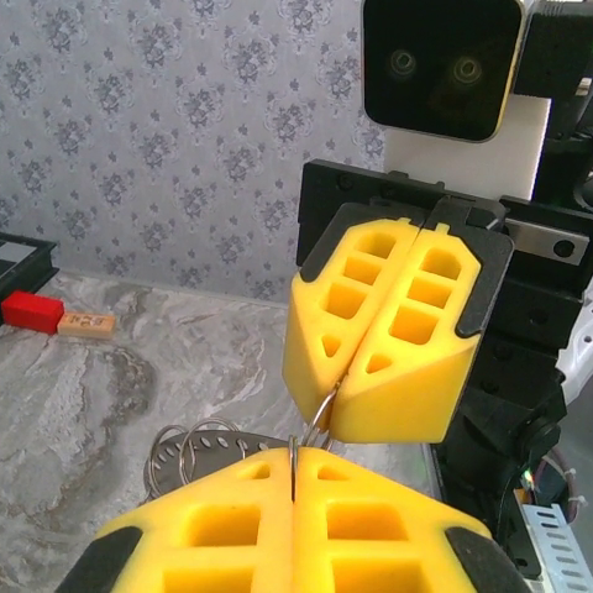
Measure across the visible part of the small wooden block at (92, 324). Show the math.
Actual span ~ 6.2 cm
Endpoints: (60, 322), (114, 327)
Span in the image = sqrt((114 - 60)**2 + (327 - 322)**2) = 54 px
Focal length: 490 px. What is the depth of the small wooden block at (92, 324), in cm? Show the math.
Distance from the camera = focal length * actual span / span in the image = 490 * 6.2 / 54 = 56.3 cm
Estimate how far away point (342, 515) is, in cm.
7.1
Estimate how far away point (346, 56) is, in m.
0.57
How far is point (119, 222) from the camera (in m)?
0.71
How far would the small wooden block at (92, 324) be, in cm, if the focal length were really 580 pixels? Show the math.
Distance from the camera = focal length * actual span / span in the image = 580 * 6.2 / 54 = 66.6 cm
